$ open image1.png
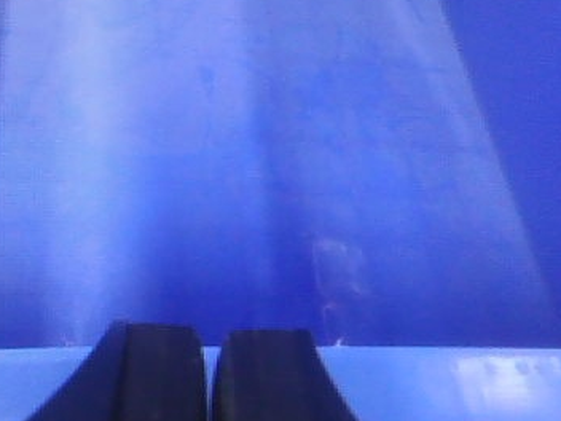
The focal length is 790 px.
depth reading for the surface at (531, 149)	429 mm
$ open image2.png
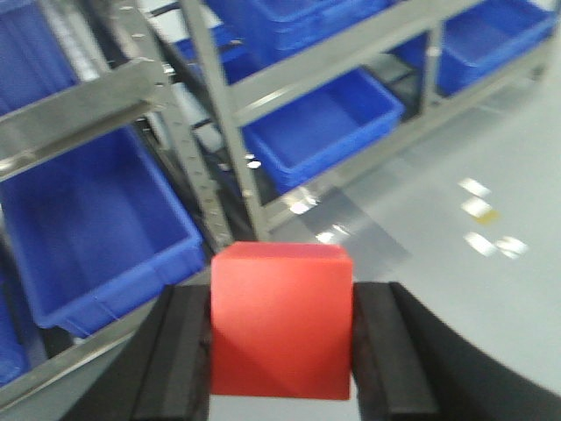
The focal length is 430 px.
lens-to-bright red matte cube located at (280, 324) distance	104 mm
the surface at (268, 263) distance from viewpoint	104 mm
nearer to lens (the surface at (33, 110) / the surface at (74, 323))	the surface at (33, 110)
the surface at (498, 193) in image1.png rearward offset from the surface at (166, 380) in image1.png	339 mm
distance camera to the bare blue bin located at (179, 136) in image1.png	404 mm
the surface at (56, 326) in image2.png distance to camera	1028 mm
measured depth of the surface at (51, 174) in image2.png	1218 mm
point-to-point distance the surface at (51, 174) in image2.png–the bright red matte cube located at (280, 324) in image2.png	1287 mm
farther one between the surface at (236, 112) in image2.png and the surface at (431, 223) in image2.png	the surface at (431, 223) in image2.png
